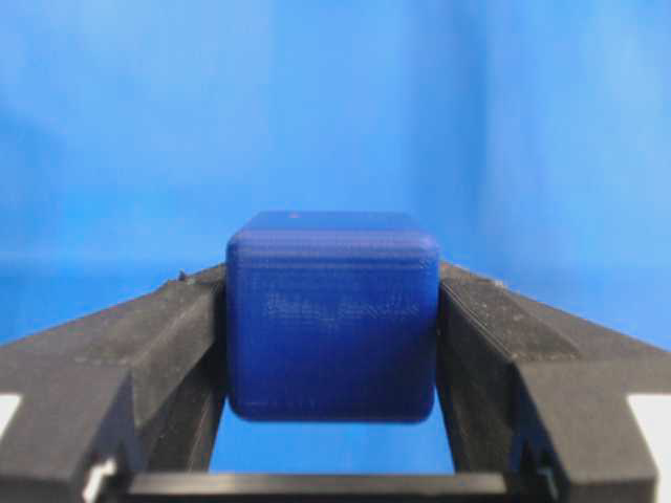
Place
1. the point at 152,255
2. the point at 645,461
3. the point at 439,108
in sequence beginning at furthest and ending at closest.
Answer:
the point at 439,108, the point at 152,255, the point at 645,461

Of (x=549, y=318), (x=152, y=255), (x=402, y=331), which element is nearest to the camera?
(x=549, y=318)

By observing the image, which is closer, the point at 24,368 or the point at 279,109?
the point at 24,368

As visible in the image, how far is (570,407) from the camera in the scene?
0.088 meters

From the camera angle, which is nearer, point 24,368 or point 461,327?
point 24,368

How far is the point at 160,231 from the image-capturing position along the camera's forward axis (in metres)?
0.426

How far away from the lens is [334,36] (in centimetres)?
48.6

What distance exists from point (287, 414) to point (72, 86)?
39.4 centimetres

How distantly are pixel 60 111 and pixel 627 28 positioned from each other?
418 mm

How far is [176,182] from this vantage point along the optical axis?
1.440 feet

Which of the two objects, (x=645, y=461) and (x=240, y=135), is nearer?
(x=645, y=461)

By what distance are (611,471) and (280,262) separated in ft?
0.234

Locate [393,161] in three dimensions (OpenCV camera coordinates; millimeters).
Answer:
(47, -58, 452)

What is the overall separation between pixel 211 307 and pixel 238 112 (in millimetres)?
344

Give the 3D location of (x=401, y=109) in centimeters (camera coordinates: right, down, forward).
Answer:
(5.4, -9.6, 46.7)

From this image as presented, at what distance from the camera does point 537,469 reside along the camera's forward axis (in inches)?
3.55

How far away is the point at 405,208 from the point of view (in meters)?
0.440

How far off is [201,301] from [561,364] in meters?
0.068

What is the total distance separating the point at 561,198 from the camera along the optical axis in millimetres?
447

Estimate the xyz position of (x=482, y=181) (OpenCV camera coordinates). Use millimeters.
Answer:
(107, -44, 449)

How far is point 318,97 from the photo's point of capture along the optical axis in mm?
467

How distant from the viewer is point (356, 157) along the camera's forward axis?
45.2 cm

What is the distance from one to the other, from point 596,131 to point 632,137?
2.6 cm
